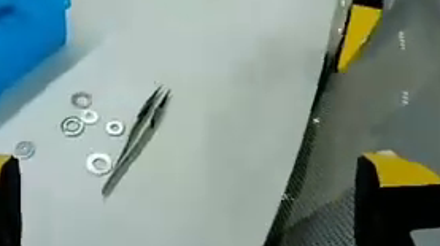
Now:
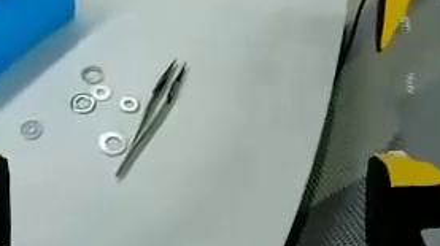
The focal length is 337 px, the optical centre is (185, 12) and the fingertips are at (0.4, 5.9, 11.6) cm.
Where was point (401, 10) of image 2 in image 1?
[364, 34]
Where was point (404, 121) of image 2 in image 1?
[377, 140]
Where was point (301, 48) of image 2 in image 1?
[281, 77]
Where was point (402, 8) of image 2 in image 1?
[366, 32]
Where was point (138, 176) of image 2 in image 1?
[122, 195]
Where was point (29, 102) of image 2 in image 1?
[22, 124]
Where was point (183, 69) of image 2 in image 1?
[167, 95]
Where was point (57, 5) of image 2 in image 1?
[49, 32]
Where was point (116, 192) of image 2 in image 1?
[103, 210]
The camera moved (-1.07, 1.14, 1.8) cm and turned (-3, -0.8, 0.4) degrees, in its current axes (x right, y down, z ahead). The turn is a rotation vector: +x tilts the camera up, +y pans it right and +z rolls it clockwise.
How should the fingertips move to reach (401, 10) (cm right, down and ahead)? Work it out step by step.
In image 1: (364, 34)
Lens distortion: too large to triangulate
Depth by eye ≈ 20.2 cm
Right of the camera ≈ 15.2 cm
Down from the camera ≈ -0.2 cm
From the fingertips = (right, down, depth) - fingertips = (15.2, -0.2, 20.2) - (0.4, 5.9, 11.6) = (14.8, -6.1, 8.6) cm
Would closing now pinch that exact spot? no
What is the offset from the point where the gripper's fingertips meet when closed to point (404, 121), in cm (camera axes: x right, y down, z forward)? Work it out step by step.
In image 1: (377, 140)
Lens distortion: too large to triangulate
Depth by eye ≈ 23.3 cm
Right of the camera ≈ 18.8 cm
Down from the camera ≈ 9.3 cm
From the fingertips = (right, down, depth) - fingertips = (18.8, 9.3, 23.3) - (0.4, 5.9, 11.6) = (18.4, 3.4, 11.7) cm
Would closing now pinch that exact spot? no
